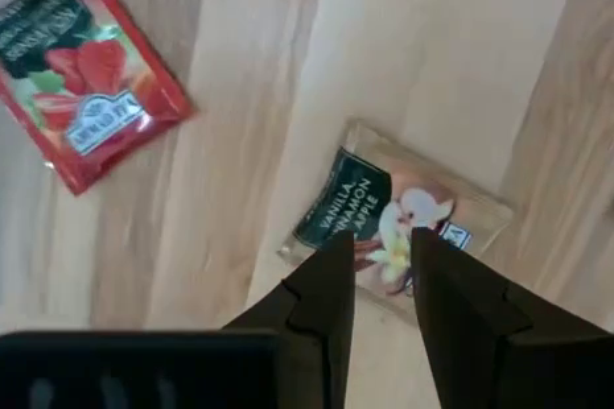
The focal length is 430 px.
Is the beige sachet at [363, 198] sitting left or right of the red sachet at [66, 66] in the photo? Right
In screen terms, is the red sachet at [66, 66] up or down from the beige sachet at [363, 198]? Up
